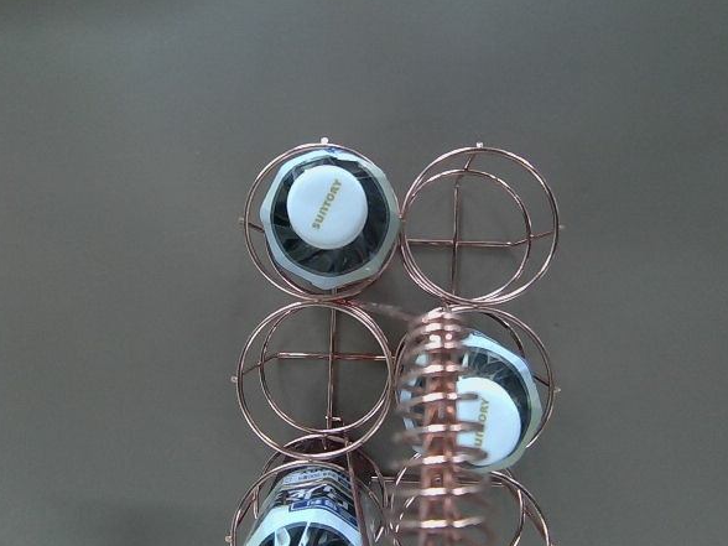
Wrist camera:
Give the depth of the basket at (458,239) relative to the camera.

about 0.424 m

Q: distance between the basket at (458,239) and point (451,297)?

about 0.045 m

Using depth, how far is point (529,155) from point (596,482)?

about 0.243 m

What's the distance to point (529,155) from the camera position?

about 0.424 m

